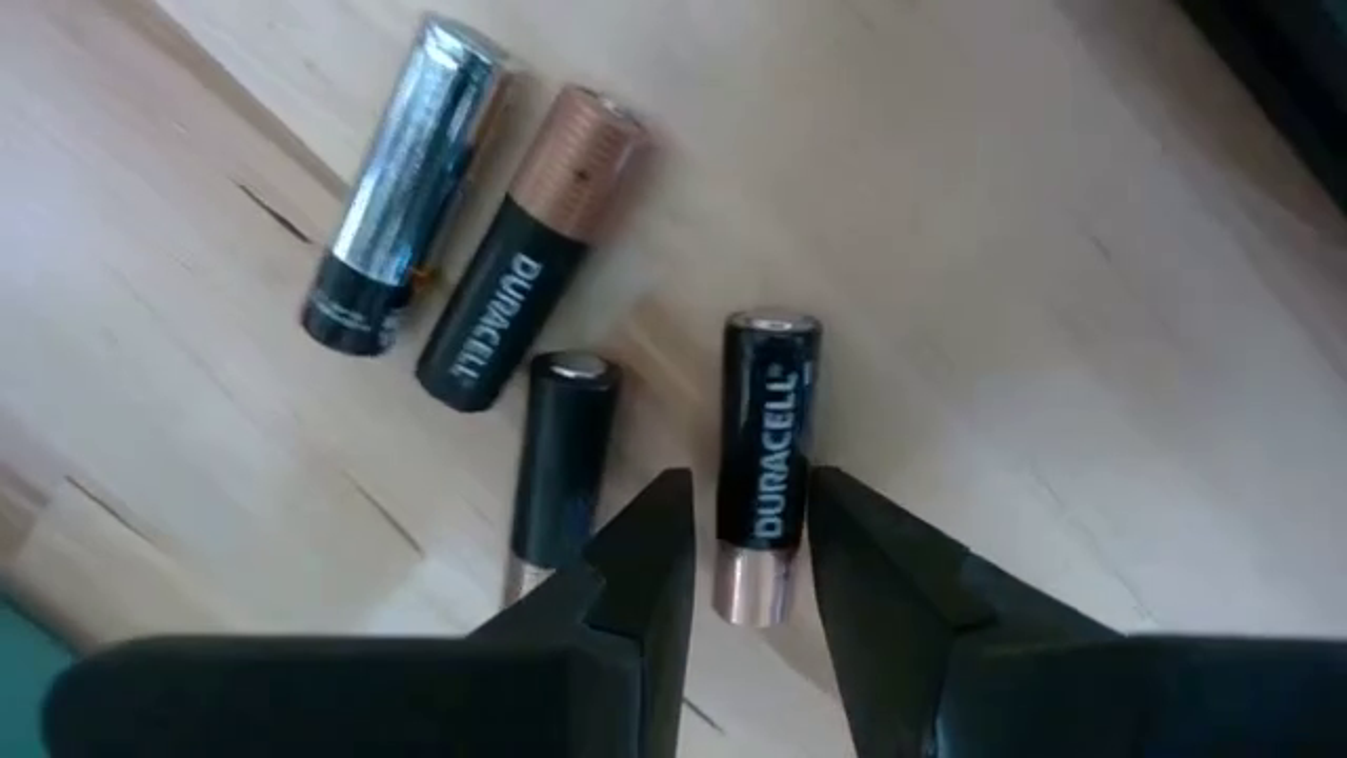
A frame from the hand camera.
Does the black Duracell battery seen at [762, 453] surpass 1 in in width? Reply YES or NO.
NO.
If I'm looking through this camera, how far away is the silver battery seen at [405, 186]? In inches, please. Digits only.
3.5
Say the depth of the black Duracell battery seen at [762, 453]. In inches, please. Digits only.
3.8
